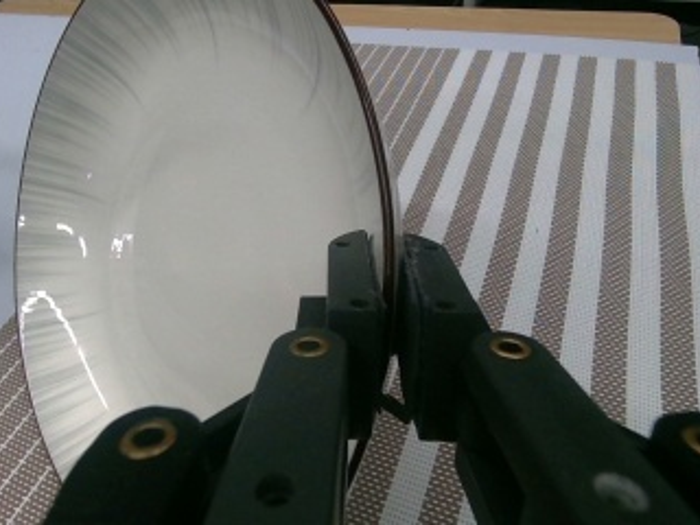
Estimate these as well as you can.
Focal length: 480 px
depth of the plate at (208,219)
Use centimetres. I'd estimate 16.3cm.
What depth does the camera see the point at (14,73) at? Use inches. The camera is 16.4in from the point at (14,73).
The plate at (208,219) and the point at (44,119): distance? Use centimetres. Close to 7.6cm.
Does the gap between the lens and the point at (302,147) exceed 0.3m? no
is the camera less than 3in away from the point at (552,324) no
